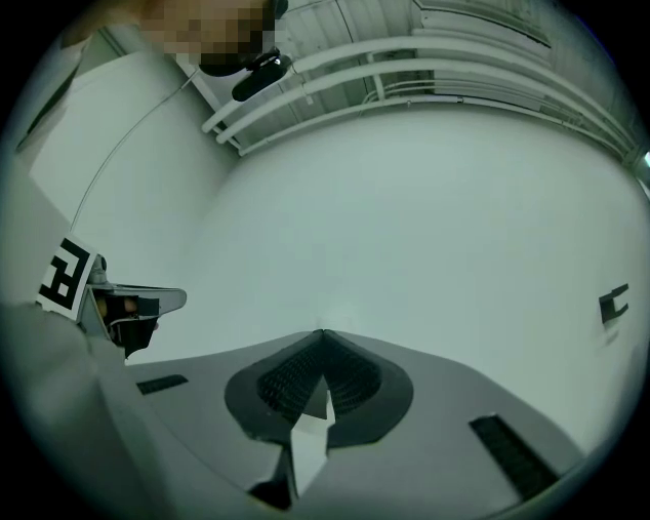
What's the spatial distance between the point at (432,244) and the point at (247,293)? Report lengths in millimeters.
The distance is about 632 mm.
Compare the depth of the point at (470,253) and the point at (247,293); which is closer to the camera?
The point at (470,253) is closer.
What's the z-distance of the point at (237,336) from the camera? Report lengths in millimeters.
About 471 mm from the camera.
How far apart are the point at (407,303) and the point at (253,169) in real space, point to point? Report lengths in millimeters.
It's about 1353 mm.
